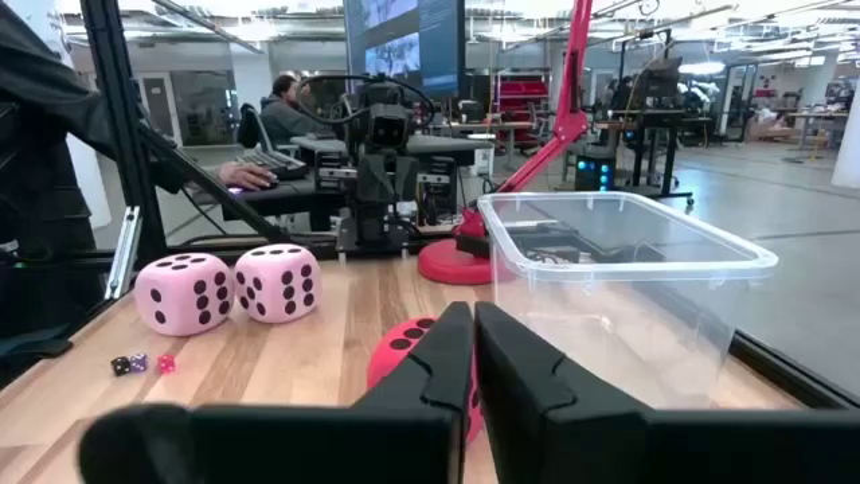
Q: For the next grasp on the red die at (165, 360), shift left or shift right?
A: Left
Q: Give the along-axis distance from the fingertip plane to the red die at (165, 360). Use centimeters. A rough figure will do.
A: Approximately 28 cm
